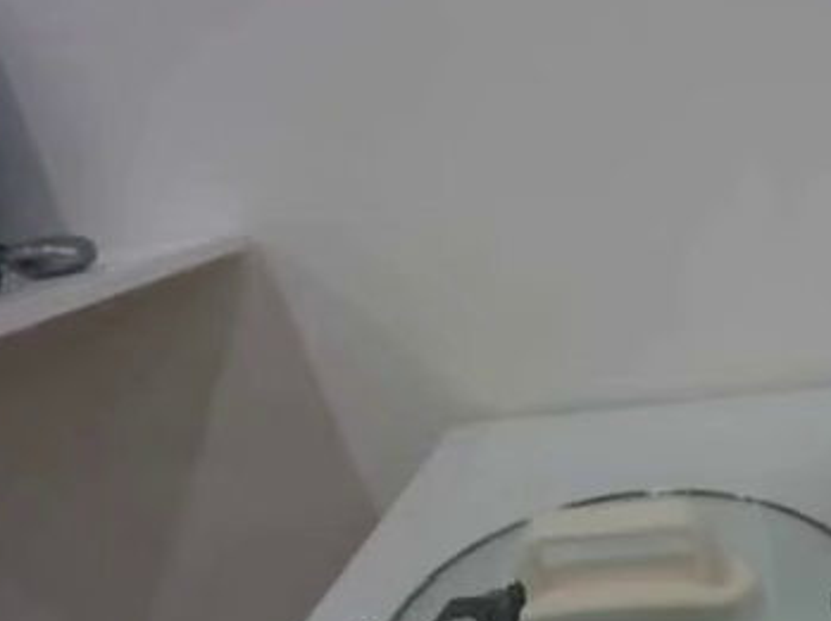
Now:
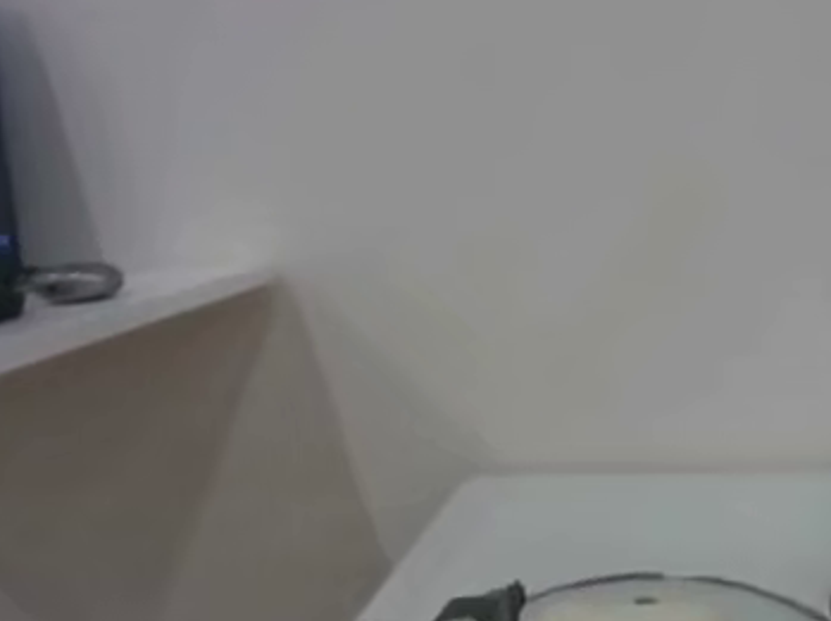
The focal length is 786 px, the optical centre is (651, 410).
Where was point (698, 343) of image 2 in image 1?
[666, 277]
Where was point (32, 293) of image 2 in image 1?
[6, 269]
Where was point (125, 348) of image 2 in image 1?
[102, 327]
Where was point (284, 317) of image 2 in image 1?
[257, 283]
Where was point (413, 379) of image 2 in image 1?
[391, 335]
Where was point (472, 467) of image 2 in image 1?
[456, 417]
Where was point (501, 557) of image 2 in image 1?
[486, 502]
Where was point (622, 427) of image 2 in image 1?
[599, 365]
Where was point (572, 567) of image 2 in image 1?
[560, 495]
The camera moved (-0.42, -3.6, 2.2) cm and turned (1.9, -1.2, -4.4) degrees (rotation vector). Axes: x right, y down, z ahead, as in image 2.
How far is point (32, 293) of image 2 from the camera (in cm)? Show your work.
Same point in image 1: (6, 269)
Lens distortion: too large to triangulate
Depth by eye ≈ 56.5 cm
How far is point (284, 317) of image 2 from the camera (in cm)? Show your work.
Same point in image 1: (257, 283)
Lens distortion: small
With the camera's turn undone = (257, 283) rotated by (-1.9, 1.2, 4.4) degrees = (289, 282)
Shift in y = 282 - 317 = -35 px
Pixels from centre = 282 - 410 = -128 px
Depth = (focal length × move down - pixels from centre × move ahead) / shift = (786 × (-3.6) - (-128) × 2.2) / (-35) = (-2829.6 - (-281.6)) / (-35) = -2548 / (-35) = 72.8 cm
